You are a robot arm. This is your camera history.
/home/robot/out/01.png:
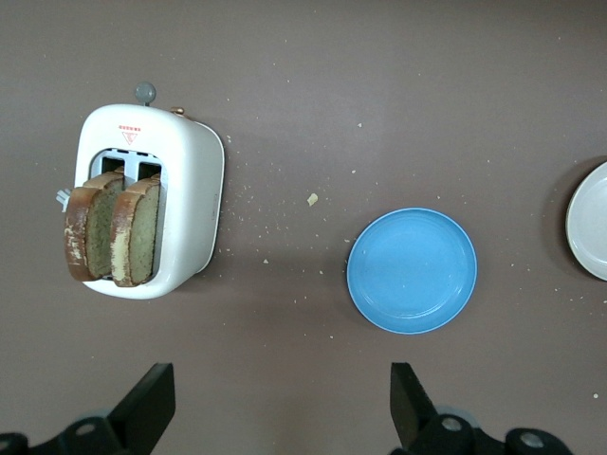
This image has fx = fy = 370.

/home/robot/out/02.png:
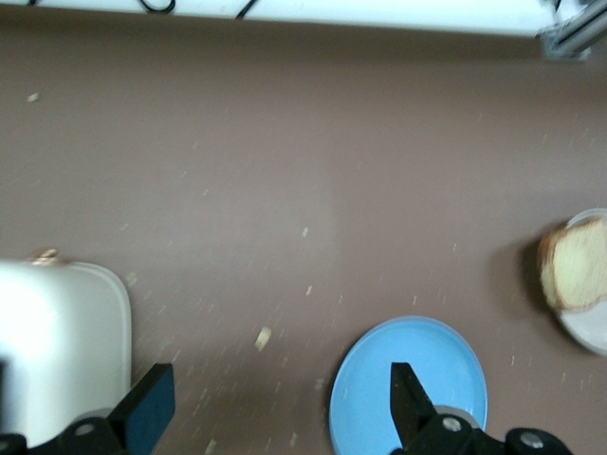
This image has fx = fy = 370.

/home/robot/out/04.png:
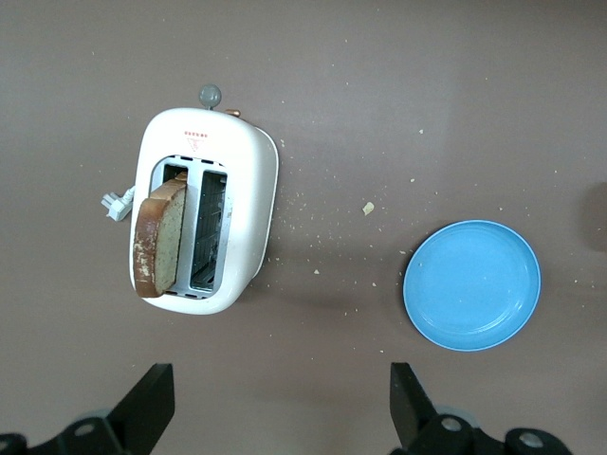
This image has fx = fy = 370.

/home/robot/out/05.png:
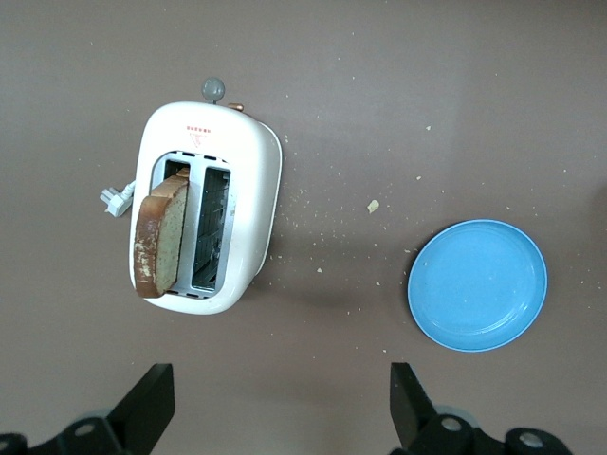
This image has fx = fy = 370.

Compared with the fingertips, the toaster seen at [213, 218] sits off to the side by 9.7 cm left.
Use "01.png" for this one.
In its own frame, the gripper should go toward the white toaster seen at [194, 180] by 11.9 cm left and 9.8 cm up.
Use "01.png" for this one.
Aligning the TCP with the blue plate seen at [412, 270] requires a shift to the right.
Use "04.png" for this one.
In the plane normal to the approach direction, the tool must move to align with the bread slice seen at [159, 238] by 12.0 cm left and 4.2 cm up.
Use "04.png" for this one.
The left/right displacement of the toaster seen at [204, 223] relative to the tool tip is 10.6 cm left.
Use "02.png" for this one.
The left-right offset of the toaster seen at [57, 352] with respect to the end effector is 14.9 cm left.
